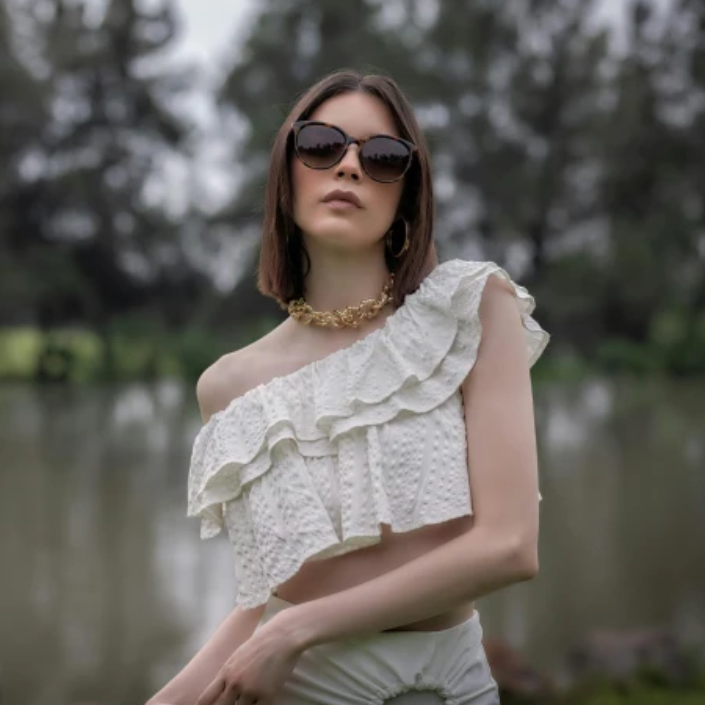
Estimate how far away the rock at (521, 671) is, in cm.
515.2
